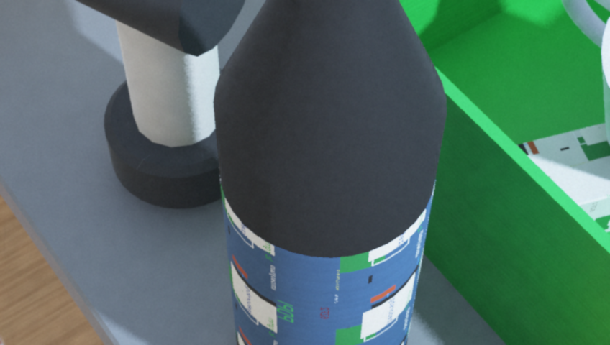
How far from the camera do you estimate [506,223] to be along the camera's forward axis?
18.06 inches

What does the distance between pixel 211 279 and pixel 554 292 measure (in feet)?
0.554

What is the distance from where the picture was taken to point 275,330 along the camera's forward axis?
421 mm

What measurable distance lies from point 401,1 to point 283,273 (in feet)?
0.737

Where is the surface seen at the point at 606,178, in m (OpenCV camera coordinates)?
(0.142, 0.003, 0.525)

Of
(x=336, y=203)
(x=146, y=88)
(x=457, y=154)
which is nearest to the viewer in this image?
(x=336, y=203)

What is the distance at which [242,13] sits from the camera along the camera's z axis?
25.14 inches

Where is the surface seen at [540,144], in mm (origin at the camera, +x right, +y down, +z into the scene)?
(114, -14, 537)

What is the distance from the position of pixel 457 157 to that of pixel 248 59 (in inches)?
6.19

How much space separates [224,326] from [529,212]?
16.2cm

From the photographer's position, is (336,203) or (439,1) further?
(439,1)

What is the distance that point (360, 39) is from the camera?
0.314 metres

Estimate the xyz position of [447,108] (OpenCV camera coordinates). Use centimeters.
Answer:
(5.8, -2.6, 45.3)

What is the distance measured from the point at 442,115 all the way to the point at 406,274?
75mm

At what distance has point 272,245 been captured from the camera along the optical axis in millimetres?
371

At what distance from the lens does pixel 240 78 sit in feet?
1.115

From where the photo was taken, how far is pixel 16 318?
1057 millimetres

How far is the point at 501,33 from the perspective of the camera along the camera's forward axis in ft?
2.053

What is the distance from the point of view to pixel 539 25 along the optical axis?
629 millimetres

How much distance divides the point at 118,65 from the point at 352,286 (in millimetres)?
277

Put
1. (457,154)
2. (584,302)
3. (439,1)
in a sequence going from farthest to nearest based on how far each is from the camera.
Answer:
1. (439,1)
2. (457,154)
3. (584,302)

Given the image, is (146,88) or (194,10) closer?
(194,10)
